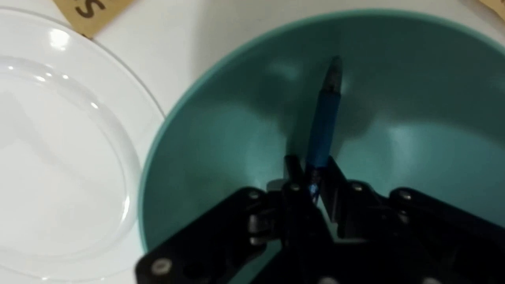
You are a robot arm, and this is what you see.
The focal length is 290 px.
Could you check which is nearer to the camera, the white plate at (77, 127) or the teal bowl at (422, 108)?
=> the teal bowl
